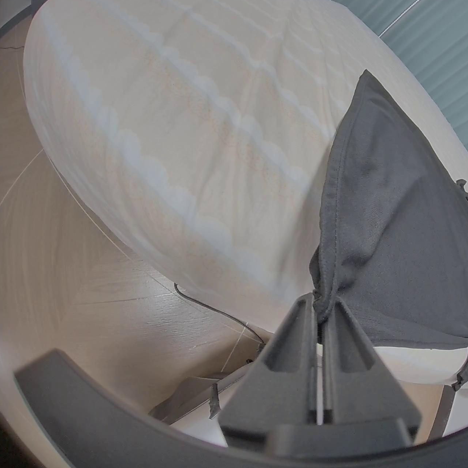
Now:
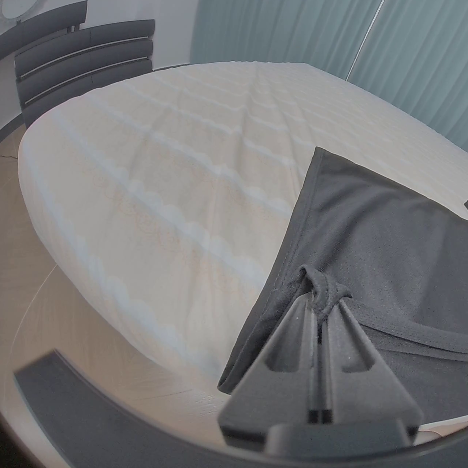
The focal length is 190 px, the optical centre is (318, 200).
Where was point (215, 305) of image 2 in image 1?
[237, 178]
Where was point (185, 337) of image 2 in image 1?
[197, 203]
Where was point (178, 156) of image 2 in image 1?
[217, 39]
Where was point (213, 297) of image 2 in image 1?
[237, 169]
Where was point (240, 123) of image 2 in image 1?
[280, 32]
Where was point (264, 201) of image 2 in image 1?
[296, 105]
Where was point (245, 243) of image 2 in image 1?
[275, 132]
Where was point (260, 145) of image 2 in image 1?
[297, 58]
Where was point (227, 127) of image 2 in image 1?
[267, 32]
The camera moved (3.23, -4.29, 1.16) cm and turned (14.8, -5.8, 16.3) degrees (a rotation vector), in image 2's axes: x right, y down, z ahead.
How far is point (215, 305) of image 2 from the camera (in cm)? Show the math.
Match in image 1: (237, 178)
Lens distortion: too large to triangulate
Depth by eye ≈ 11.2 cm
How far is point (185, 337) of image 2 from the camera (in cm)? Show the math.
Match in image 1: (197, 203)
Lens distortion: too large to triangulate
Depth by eye ≈ 9.2 cm
